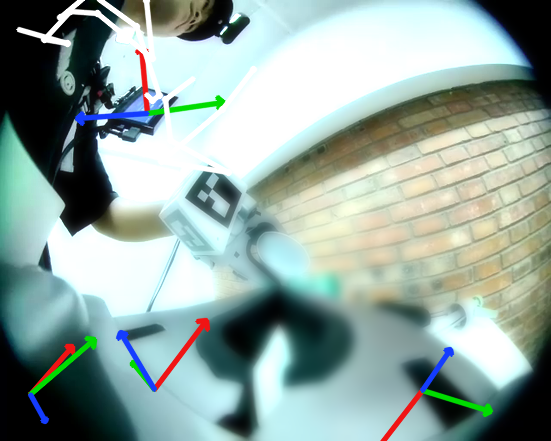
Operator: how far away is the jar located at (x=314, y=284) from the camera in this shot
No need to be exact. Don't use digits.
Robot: fourteen centimetres
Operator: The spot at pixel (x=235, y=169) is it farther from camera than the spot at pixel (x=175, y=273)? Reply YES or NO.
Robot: NO
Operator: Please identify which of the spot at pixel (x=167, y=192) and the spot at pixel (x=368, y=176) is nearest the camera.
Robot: the spot at pixel (x=368, y=176)
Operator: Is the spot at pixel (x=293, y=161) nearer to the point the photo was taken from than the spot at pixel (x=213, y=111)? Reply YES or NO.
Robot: YES
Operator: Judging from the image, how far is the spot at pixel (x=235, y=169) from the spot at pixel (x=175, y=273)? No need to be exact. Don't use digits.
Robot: one hundred nine centimetres
